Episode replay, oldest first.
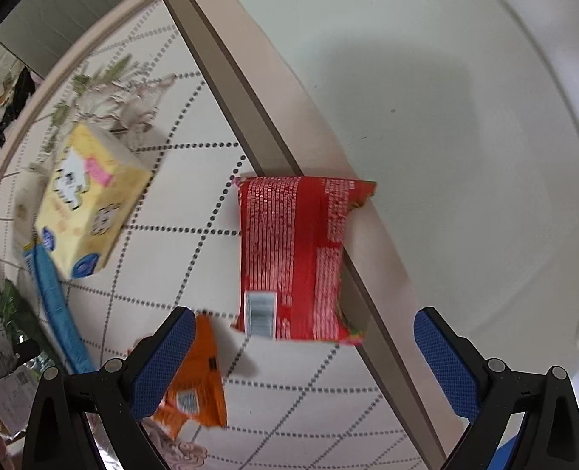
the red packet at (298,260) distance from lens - 12.9cm
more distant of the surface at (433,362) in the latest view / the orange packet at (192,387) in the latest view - the orange packet at (192,387) in the latest view
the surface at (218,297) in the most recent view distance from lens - 16.3cm
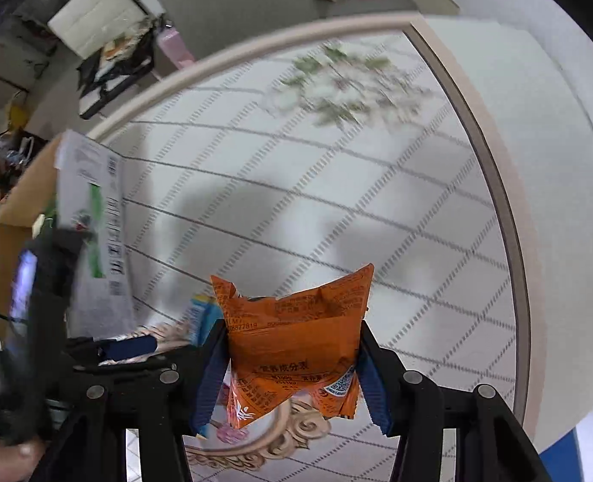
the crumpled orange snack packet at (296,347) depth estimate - 9.5cm
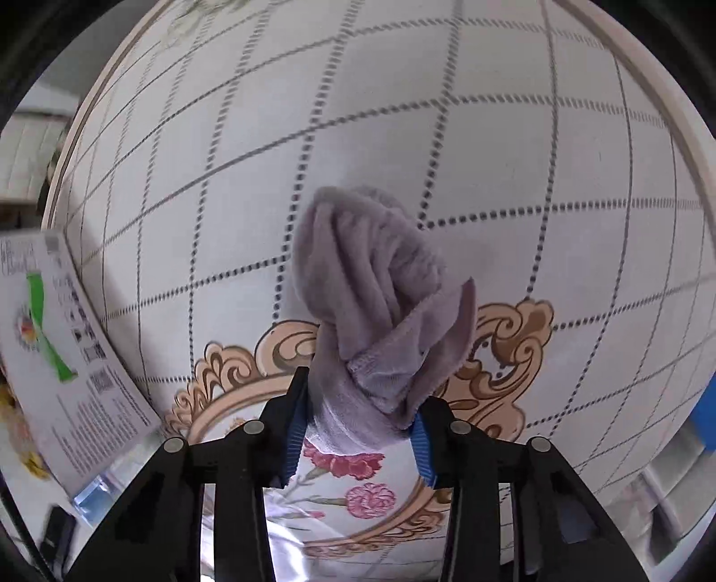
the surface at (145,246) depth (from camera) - 14.7cm
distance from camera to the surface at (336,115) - 11.0cm
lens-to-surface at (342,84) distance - 10.5cm
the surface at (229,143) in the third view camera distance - 12.3cm
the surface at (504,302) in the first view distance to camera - 15.0cm
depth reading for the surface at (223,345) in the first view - 16.6cm
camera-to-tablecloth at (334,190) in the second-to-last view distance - 25.3cm
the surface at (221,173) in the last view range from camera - 12.7cm
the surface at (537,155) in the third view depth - 9.3cm
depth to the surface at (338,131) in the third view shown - 11.1cm
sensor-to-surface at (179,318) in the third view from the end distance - 9.8cm
